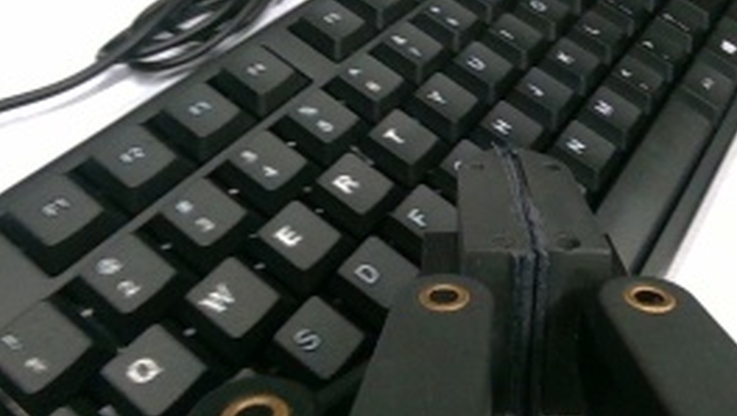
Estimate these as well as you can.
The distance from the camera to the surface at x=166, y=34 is eight inches.
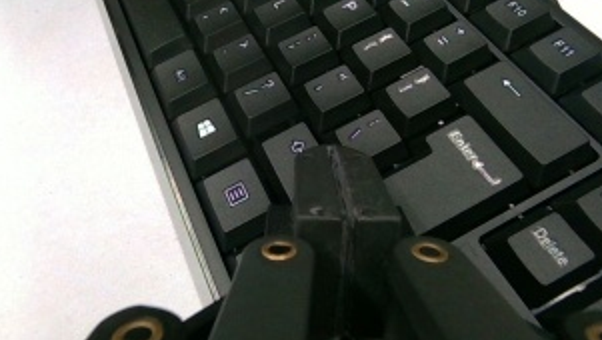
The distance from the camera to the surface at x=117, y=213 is five inches.
